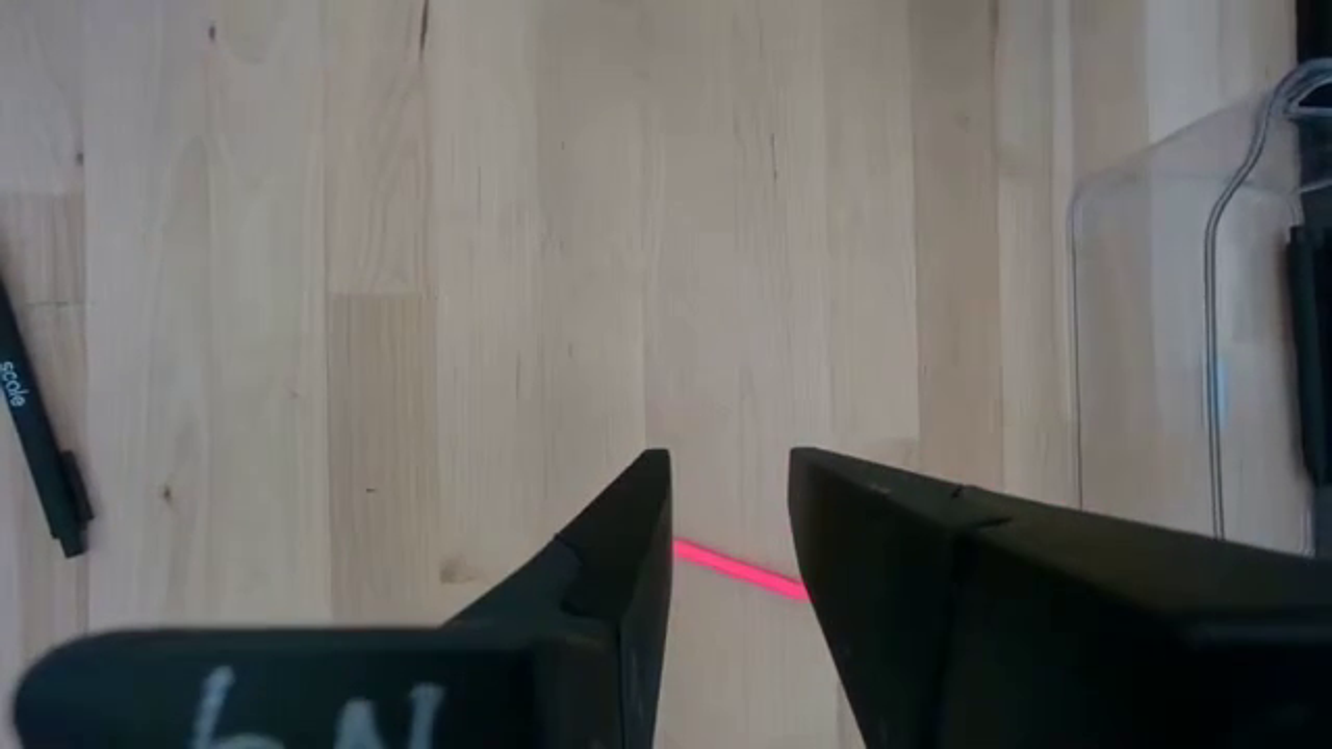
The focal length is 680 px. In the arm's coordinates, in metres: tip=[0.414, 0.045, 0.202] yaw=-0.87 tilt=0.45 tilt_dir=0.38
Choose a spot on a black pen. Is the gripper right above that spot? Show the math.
Black pen: at (53, 465)
Where the gripper would land: (615, 446)
Offset right in the image ≈ -0.233 m
Offset up in the image ≈ -0.008 m
Image right, in the arm's axes = (cos(yaw), sin(yaw)) = (cos(-0.87), sin(-0.87)) = (0.645, -0.764)
Image up, in the arm's axes = (-sin(yaw), cos(yaw)) = (0.764, 0.645)
Move = offset right * image right + offset up * image up = -0.233 * (0.645, -0.764) + (-0.008) * (0.764, 0.645) = (-0.156, 0.173) m
Goal = tip + move = (0.414, 0.045) + (-0.156, 0.173) = (0.258, 0.218) m
Distance to move = sqrt((-0.156)^2 + 0.173^2) = 0.233 m
Lined up (within 0.02 m)? 0.233 >= 0.02, so no
